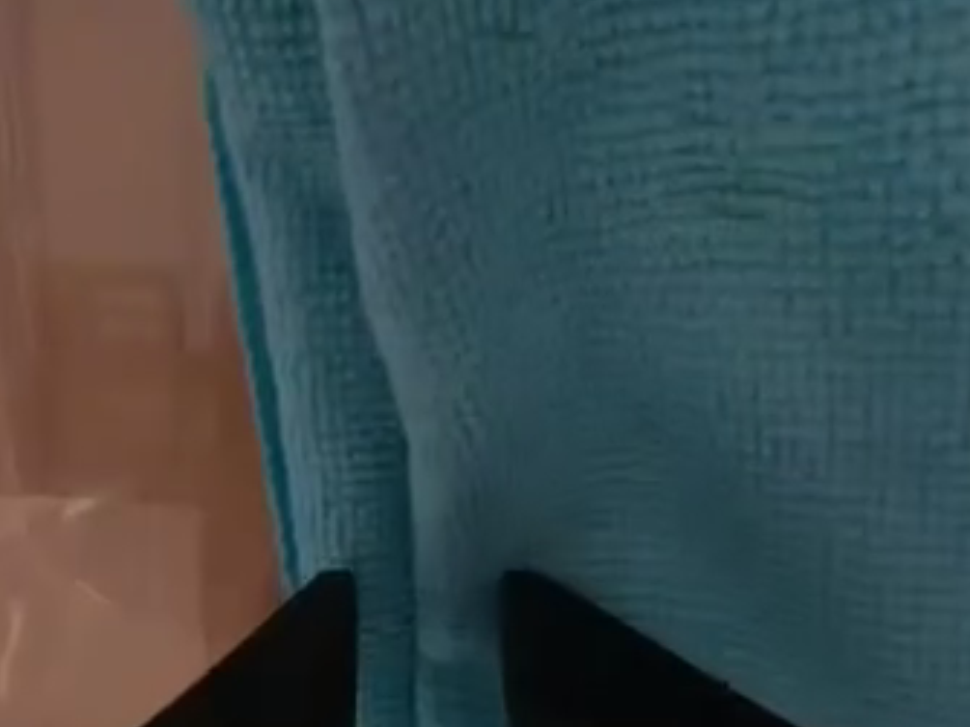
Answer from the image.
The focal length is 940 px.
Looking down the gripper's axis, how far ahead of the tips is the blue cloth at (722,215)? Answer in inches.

0.2 in

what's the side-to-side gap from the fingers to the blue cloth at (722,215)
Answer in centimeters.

Right: 2.8 cm

